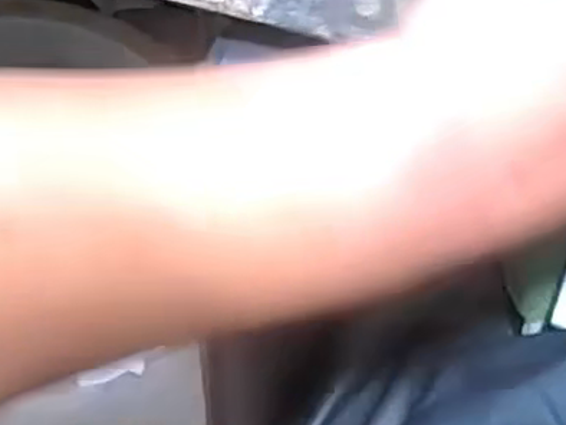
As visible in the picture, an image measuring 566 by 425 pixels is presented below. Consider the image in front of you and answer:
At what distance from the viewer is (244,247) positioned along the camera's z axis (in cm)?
17.6

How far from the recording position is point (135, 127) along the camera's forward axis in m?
0.171

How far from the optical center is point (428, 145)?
0.197 m

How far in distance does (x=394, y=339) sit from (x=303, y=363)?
0.145ft

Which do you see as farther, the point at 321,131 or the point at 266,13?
the point at 266,13

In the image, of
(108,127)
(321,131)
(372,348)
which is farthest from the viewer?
(372,348)

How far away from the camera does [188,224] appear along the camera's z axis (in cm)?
16.9

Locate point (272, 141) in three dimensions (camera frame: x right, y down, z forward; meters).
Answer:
(-0.002, -0.015, 0.184)

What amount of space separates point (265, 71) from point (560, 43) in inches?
2.74

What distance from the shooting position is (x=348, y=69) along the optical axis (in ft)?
0.655

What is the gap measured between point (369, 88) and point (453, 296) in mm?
257

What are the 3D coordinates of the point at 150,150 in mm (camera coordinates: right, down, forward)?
(-26, -12, 170)

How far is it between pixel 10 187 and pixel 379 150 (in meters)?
0.080

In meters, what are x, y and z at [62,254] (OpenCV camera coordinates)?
(-0.039, 0.008, 0.154)

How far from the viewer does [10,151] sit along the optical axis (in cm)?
15.5

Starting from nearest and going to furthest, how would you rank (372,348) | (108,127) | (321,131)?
(108,127) < (321,131) < (372,348)

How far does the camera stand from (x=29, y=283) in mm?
152

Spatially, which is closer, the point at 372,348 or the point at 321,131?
the point at 321,131

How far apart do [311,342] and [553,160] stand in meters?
0.240

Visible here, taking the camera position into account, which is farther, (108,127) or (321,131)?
(321,131)

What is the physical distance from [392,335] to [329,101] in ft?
0.842

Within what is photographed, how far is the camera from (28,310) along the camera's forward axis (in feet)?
0.500

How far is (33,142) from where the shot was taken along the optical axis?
0.518 ft
